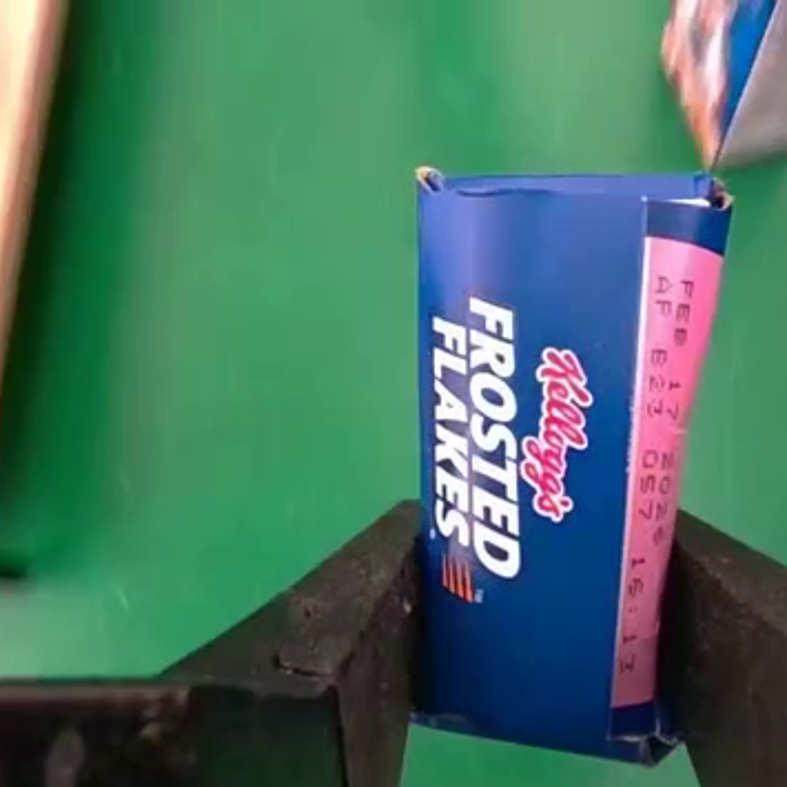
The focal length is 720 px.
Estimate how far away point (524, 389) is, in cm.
8.0
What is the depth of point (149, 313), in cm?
33.1
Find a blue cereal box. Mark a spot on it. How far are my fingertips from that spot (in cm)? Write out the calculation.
Where the fingertips would meet: pixel (536, 531), depth ≈ 11.0 cm
Blue cereal box: pixel (568, 262), depth ≈ 7.6 cm
Ahead = object depth - fingertip depth = 7.6 - 11.0 = -3.4 cm
Right of the fingertips ≈ 0.0 cm
Down from the fingertips ≈ -3.4 cm
Distance = sqrt(ahead^2 + right^2 + down^2) = sqrt((-3.4)^2 + 0.0^2 + (-3.4)^2) = 4.8 cm
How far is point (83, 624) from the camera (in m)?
0.299
